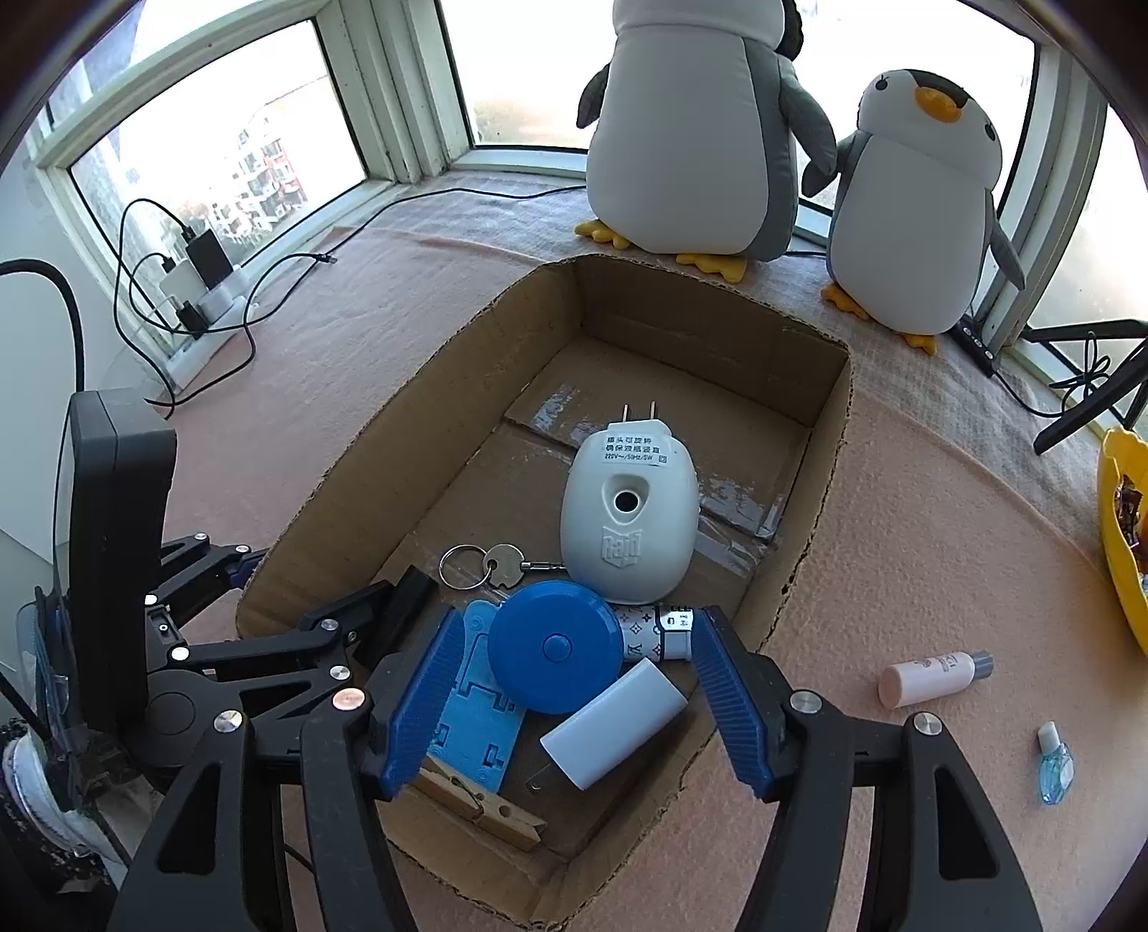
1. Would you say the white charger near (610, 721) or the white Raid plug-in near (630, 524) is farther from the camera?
the white Raid plug-in
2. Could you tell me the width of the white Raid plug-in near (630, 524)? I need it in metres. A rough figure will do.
around 0.05 metres
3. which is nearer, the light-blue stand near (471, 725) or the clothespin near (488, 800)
the clothespin
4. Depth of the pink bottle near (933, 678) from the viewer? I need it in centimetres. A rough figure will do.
around 14 centimetres
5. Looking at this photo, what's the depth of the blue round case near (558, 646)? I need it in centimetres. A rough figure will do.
around 15 centimetres
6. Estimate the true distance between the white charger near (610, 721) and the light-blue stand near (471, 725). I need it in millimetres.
around 60 millimetres
